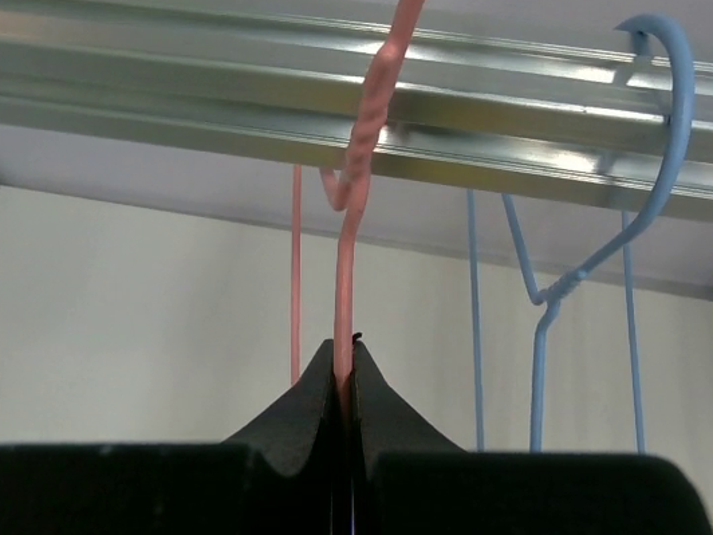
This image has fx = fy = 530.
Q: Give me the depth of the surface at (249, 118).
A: 13.7 centimetres
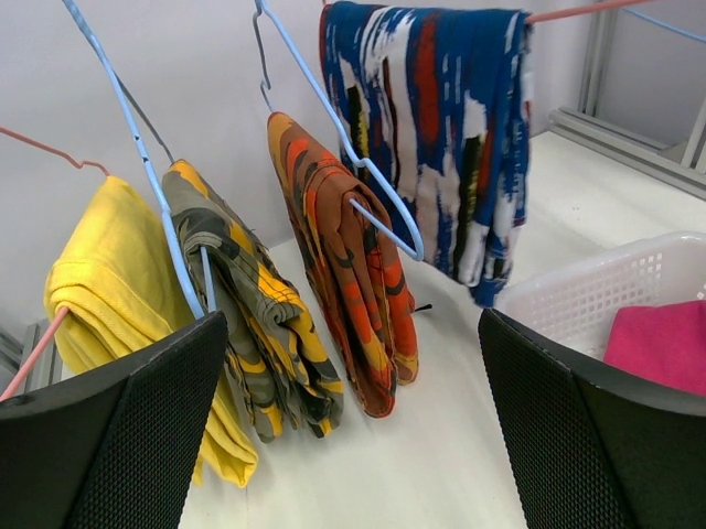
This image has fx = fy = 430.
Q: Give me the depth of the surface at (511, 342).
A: 11.8 centimetres
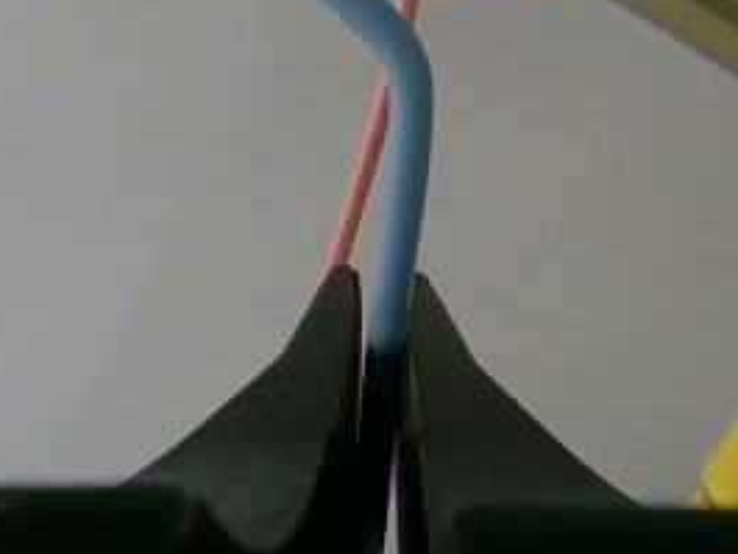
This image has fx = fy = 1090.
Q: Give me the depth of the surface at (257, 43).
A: 51.3 centimetres
